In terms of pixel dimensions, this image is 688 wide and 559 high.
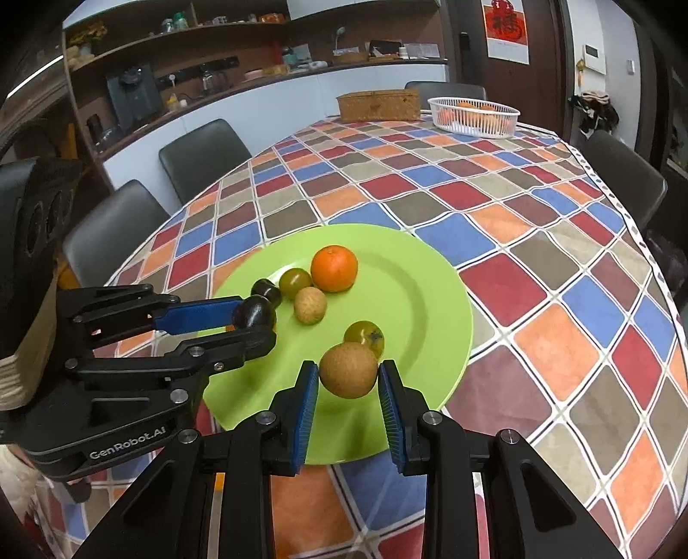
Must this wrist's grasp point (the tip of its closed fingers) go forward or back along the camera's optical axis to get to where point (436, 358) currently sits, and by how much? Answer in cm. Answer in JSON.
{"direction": "forward", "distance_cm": 3.1}

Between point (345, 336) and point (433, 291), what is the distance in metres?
0.078

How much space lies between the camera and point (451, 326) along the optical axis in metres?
0.172

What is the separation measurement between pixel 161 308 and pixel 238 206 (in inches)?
13.05

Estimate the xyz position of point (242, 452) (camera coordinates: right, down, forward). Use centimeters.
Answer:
(-2.9, 4.3, 6.0)

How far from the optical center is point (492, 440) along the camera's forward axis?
0.219 feet

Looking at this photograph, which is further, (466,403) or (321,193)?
(321,193)

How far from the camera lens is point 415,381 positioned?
0.154 metres

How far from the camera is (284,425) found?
0.255 feet

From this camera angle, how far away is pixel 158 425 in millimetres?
65

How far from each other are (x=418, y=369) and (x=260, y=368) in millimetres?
114

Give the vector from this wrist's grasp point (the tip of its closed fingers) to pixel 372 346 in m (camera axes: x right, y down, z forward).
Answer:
(0.014, -0.005, 0.036)

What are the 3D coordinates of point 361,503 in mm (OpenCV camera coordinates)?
(8, 121, 120)

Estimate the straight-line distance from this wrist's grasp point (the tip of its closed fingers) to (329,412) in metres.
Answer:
0.045

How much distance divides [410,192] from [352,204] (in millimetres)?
84

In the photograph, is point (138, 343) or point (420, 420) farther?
point (138, 343)

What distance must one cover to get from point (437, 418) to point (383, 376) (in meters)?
0.035

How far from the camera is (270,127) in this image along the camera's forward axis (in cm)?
120.7

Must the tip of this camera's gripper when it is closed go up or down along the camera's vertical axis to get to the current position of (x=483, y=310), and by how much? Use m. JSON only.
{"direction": "up", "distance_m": 0.025}

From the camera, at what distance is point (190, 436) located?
6.4 cm

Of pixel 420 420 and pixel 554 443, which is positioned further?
pixel 554 443

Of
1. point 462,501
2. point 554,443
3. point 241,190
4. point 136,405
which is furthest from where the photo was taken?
point 241,190

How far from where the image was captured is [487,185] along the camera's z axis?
333 mm

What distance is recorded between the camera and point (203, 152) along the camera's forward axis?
84.1cm

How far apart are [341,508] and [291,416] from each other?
93mm

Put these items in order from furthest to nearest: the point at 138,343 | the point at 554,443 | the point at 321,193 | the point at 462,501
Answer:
the point at 321,193, the point at 138,343, the point at 554,443, the point at 462,501

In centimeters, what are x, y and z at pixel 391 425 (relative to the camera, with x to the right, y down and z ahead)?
(1.5, 4.6, 8.5)
